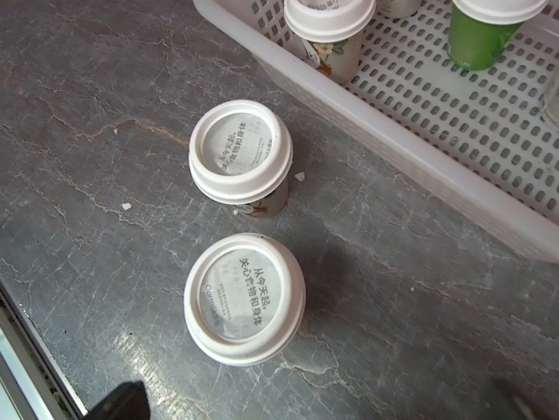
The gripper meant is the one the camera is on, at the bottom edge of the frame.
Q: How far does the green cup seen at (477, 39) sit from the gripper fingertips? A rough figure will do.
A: 294 mm
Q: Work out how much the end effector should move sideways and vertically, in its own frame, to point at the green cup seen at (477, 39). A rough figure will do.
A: 136 mm right, 67 mm up
